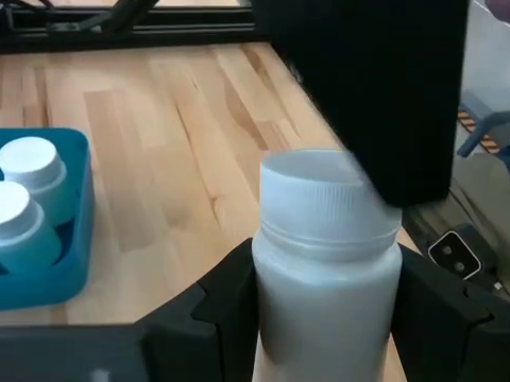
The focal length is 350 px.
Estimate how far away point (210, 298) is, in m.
0.067
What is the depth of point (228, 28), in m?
0.524
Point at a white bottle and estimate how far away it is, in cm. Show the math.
Location: (327, 258)
Endpoints: (255, 265), (401, 265)
Apparent size = 401 − 255 = 146 px
Actual size ≈ 3.5 cm
Depth = focal length × actual size / apparent size = 350 × 3.5 / 146 = 8.4 cm
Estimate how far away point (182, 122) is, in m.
0.410
